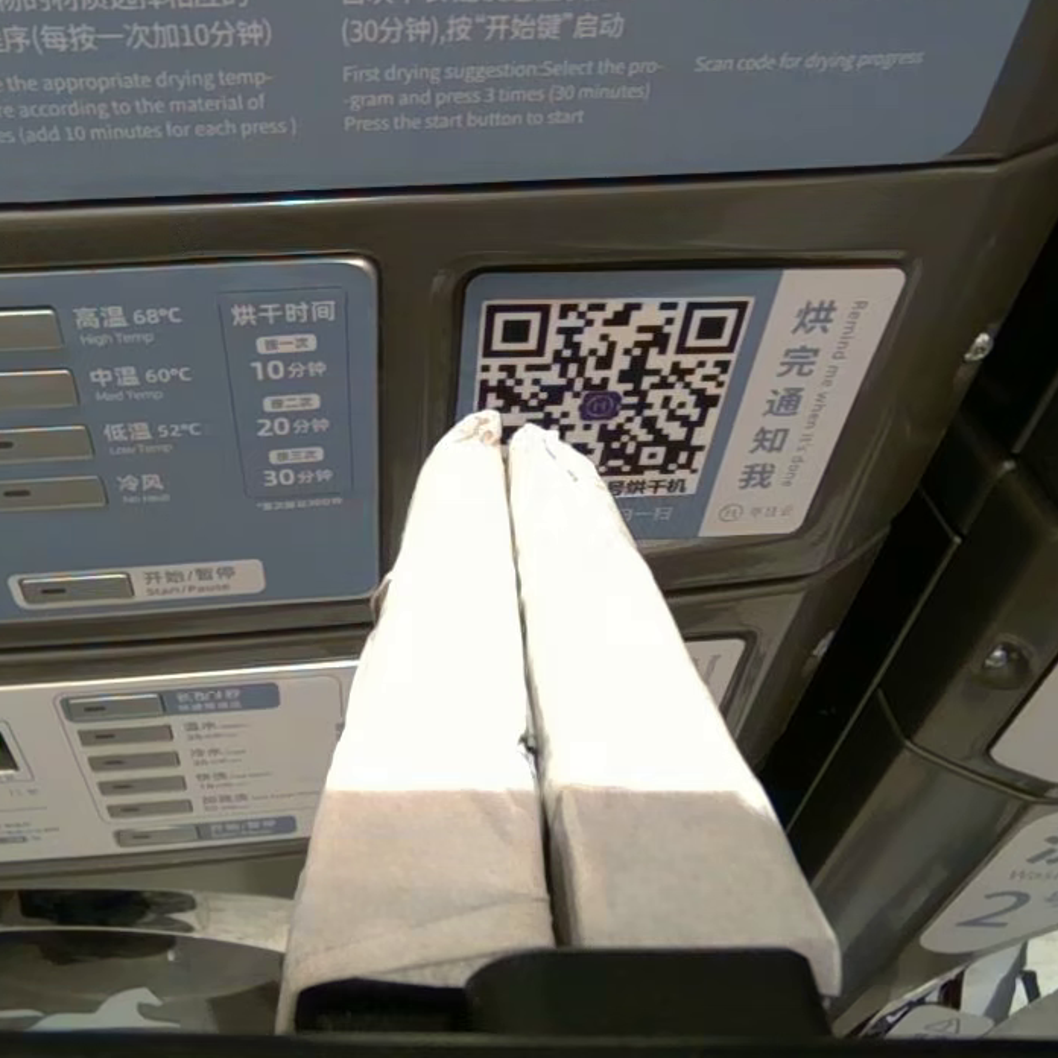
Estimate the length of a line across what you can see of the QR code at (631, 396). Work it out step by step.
True size ≈ 6.0 cm
Edges: (478, 396), (727, 396)
Size in pixels = 727 - 478 = 249 px
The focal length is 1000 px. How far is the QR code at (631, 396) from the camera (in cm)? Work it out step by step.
Depth = focal length * true size / size in pixels = 1000 * 6.0 / 249 = 24.1 cm
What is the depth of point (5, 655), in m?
0.27
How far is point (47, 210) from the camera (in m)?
0.18
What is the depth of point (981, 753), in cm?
38.9
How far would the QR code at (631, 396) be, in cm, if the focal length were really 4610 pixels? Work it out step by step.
Depth = focal length * true size / size in pixels = 4610 * 6.0 / 249 = 111.1 cm
